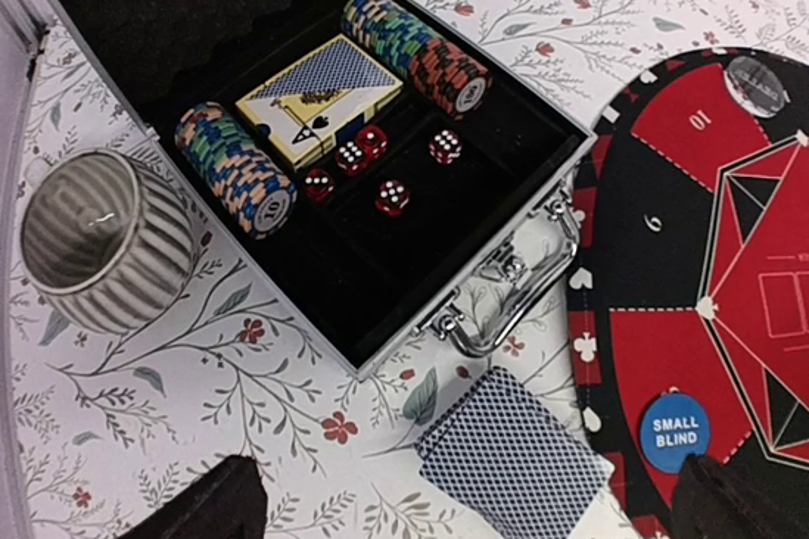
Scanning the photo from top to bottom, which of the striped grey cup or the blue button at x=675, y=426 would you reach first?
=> The striped grey cup
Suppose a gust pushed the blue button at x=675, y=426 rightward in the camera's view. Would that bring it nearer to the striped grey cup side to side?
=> No
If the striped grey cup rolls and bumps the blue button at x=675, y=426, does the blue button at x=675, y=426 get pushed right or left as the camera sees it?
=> Right
